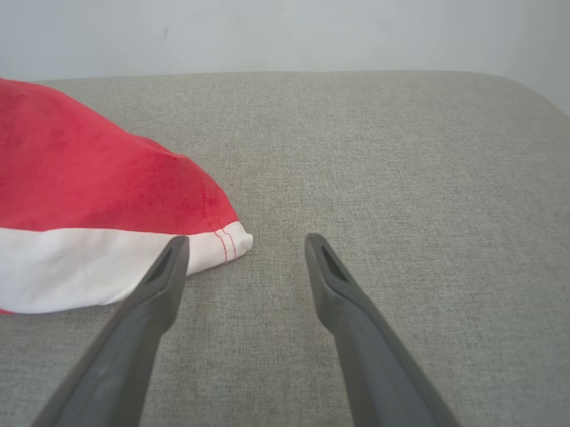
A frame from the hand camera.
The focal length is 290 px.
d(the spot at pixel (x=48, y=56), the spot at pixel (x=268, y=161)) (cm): 48
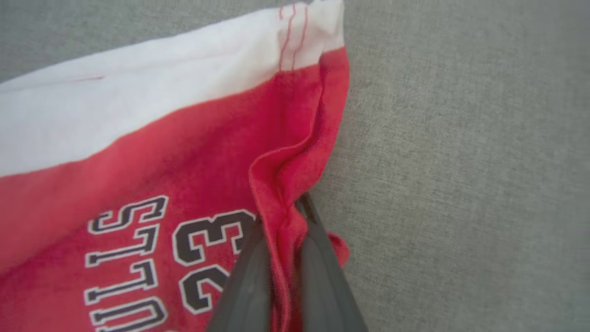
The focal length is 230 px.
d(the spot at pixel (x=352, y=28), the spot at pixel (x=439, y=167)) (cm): 7
